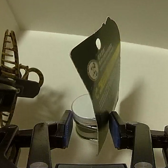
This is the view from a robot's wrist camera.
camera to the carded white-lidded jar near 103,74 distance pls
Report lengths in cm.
The carded white-lidded jar near 103,74 sits about 10.5 cm away.
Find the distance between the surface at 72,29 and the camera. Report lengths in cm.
Approximately 30.1 cm.
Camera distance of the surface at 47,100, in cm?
25.1 cm or so.
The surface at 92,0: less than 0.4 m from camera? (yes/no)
Yes
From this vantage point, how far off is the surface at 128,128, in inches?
Its depth is about 3.9 in.
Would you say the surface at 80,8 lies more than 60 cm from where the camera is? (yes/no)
No
